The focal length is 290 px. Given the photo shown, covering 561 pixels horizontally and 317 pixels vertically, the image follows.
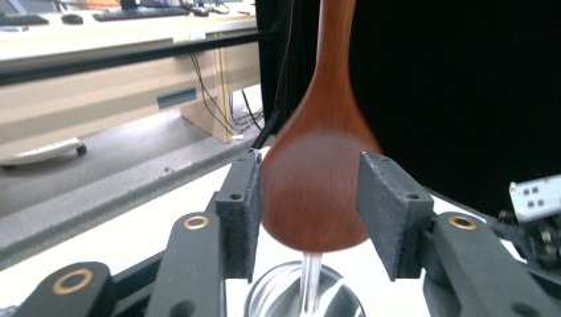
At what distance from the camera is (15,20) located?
3.904 feet

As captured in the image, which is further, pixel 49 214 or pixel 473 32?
pixel 49 214

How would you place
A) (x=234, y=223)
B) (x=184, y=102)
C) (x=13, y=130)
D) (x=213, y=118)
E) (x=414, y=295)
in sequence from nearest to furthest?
(x=234, y=223) → (x=414, y=295) → (x=13, y=130) → (x=184, y=102) → (x=213, y=118)

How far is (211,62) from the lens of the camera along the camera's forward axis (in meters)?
1.547

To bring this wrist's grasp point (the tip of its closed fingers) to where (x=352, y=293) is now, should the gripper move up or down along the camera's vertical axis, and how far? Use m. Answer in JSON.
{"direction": "down", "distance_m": 0.156}

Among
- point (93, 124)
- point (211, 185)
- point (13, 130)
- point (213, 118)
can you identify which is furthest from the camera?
point (213, 118)

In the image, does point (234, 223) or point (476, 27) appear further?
point (476, 27)

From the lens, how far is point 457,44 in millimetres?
904

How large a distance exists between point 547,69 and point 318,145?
969mm

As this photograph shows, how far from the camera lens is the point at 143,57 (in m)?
0.997

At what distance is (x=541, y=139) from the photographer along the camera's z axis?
34.21 inches

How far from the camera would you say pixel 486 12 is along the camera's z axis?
2.694 ft

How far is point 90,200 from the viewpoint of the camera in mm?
1388

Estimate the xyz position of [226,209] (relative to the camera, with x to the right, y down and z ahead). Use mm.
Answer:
(-14, 13, 74)

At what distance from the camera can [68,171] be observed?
5.163 ft

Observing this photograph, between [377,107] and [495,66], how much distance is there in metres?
0.430

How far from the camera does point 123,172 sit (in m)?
1.578

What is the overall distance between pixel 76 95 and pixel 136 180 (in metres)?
0.512

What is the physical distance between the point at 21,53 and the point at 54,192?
0.732 metres

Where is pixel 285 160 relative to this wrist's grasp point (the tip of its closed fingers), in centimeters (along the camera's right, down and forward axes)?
(-0.7, -0.6, 6.6)

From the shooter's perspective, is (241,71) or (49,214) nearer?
(49,214)

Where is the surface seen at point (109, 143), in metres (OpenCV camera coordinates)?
(-1.095, -0.099, 1.823)

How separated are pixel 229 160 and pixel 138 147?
602 mm

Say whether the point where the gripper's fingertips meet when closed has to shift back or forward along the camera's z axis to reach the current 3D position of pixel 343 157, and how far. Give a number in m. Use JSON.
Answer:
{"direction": "forward", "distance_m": 0.064}

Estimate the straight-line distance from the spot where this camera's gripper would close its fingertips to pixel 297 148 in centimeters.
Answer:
6.4

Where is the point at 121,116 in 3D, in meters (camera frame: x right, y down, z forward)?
(-0.755, -0.199, 1.352)

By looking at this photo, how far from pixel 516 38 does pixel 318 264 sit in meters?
0.923
